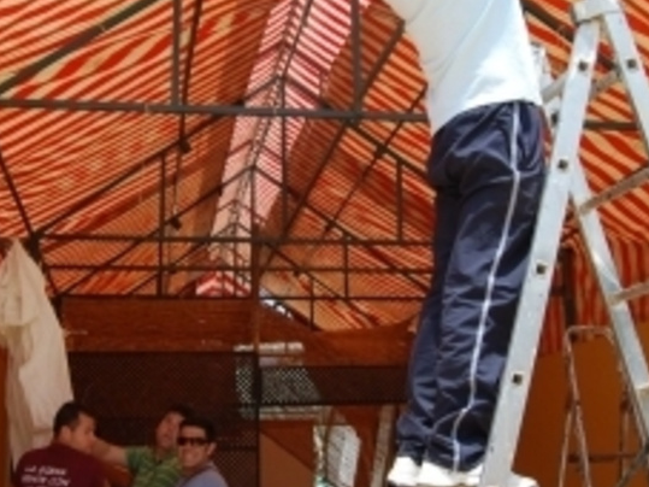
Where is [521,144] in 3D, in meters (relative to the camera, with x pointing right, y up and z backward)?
(0.40, 0.20, -2.50)

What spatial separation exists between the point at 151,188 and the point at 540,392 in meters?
3.36

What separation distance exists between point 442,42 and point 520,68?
197 millimetres

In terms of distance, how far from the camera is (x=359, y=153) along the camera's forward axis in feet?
29.7

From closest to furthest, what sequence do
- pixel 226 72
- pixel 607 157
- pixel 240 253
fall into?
pixel 607 157 → pixel 226 72 → pixel 240 253

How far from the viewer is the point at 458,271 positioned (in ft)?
8.08

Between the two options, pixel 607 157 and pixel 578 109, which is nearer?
pixel 578 109

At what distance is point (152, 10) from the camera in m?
5.91

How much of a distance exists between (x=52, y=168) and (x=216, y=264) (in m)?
5.43

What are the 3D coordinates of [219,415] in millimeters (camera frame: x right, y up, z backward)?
(-712, -1164, -8250)

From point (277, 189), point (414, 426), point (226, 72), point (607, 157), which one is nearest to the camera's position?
point (414, 426)

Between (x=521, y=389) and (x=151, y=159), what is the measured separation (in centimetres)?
671

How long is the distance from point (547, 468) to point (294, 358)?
1944mm

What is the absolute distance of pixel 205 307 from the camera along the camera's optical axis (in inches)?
356

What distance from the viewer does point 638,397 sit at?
110 inches

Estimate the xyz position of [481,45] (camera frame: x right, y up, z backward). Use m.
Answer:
(0.33, 0.42, -2.59)

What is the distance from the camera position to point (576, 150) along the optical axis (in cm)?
247

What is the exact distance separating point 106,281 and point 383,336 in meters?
3.01

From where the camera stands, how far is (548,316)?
30.4 feet

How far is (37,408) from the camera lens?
19.5 ft

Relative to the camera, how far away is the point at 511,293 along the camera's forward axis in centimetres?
241

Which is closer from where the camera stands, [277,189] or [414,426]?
[414,426]

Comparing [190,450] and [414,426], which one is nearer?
[414,426]
